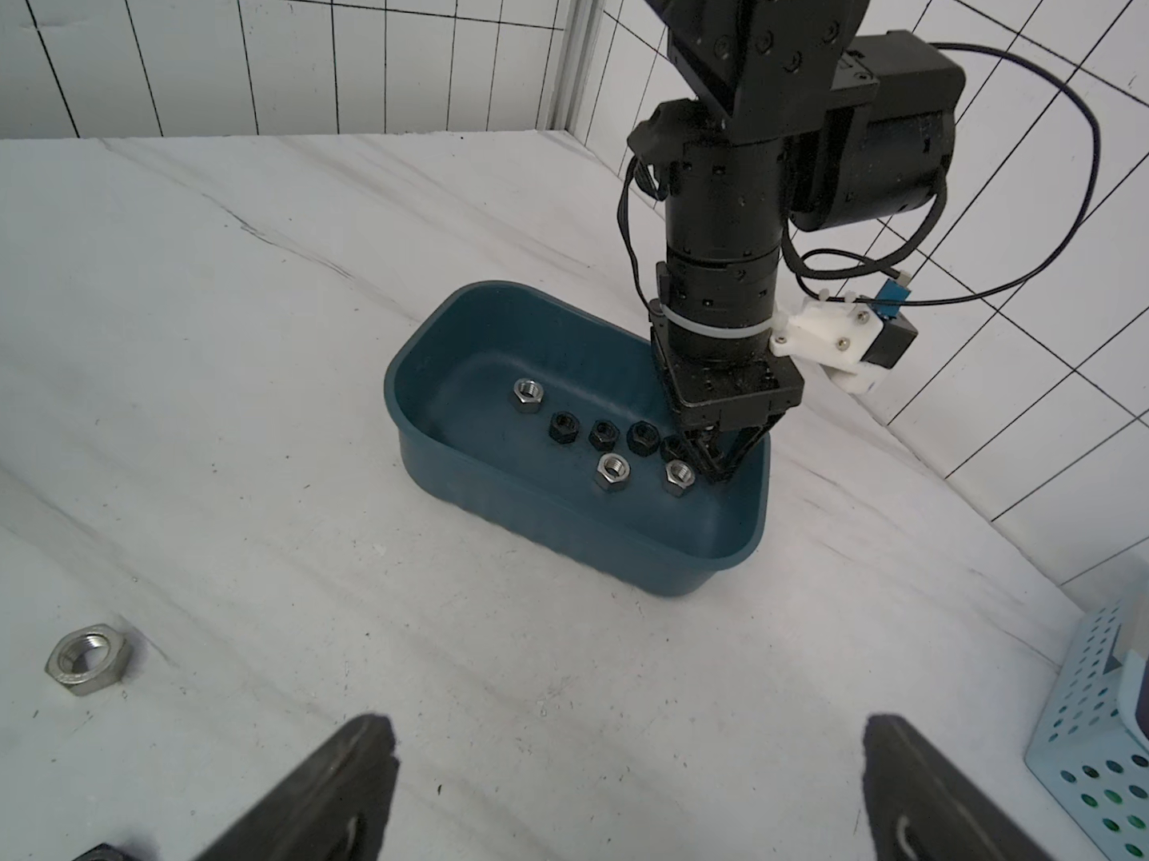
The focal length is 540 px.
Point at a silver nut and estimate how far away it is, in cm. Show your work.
Position in the image: (87, 662)
Endpoints: (59, 641), (120, 677)
Size in pixels = √((120 - 59)² + (677 - 641)²) = 71 px
True size ≈ 3.0 cm
Distance from the camera = focal length × true size / size in pixels = 540 × 3.0 / 71 = 22.8 cm
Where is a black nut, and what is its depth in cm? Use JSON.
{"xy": [562, 422], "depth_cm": 41.5}
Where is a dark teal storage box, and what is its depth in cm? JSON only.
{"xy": [476, 428], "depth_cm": 39.3}
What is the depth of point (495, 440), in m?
0.393
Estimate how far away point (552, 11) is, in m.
0.699
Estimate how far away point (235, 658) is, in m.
0.260
